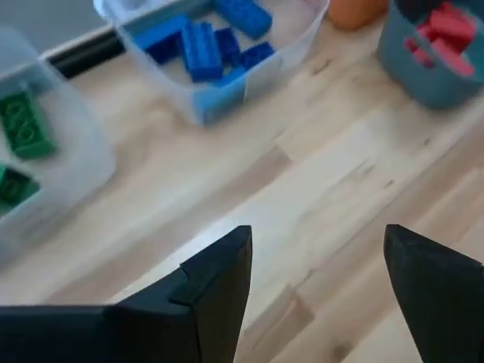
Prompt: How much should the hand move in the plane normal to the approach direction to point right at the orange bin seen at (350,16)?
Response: 6.7 cm to the right, then 11.4 cm up

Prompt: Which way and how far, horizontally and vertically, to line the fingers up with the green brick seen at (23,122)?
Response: 26.5 cm to the left, then 0.5 cm up

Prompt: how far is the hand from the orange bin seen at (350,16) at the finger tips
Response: 38.1 cm

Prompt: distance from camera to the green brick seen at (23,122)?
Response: 31.1 cm

